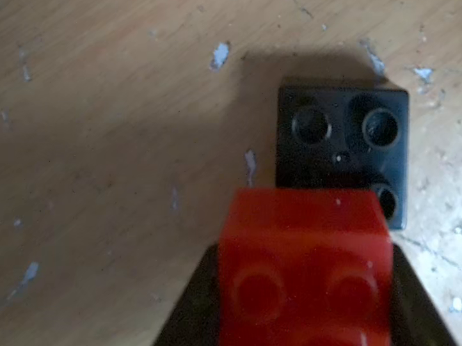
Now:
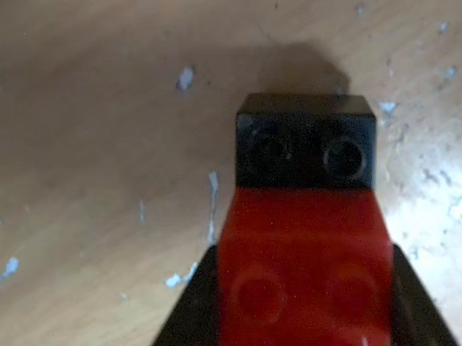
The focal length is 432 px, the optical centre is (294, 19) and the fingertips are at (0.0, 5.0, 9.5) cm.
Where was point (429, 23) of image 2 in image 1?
out of view
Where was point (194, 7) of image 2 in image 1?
out of view
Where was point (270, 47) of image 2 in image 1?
[305, 18]
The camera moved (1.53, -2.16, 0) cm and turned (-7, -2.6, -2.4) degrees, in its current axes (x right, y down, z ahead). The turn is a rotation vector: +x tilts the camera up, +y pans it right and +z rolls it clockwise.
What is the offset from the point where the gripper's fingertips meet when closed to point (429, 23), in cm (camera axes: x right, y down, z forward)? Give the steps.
Match in image 1: out of view, so can't triangulate
Estimated depth ~ 11.7 cm
Right of the camera = (x - centre x) * depth / focal length = (429 - 294) * 11.7 / 432 = 3.7 cm
Down from the camera = (y - centre y) * depth / focal length = (23 - 19) * 11.7 / 432 = 0.1 cm
Offset = (right, down, depth) - fingertips = (3.7, 0.1, 11.7) - (0.0, 5.0, 9.5) = (3.7, -4.9, 2.2) cm
Would closing now pinch that exact spot? no
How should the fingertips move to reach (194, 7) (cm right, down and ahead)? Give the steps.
Match in image 1: out of view, so can't triangulate
Estimated depth ~ 11.8 cm
Right of the camera = (x - centre x) * depth / focal length = (194 - 294) * 11.8 / 432 = -2.7 cm
Down from the camera = (y - centre y) * depth / focal length = (7 - 19) * 11.8 / 432 = -0.3 cm
Offset = (right, down, depth) - fingertips = (-2.7, -0.3, 11.8) - (0.0, 5.0, 9.5) = (-2.7, -5.3, 2.3) cm
Would closing now pinch that exact spot? no
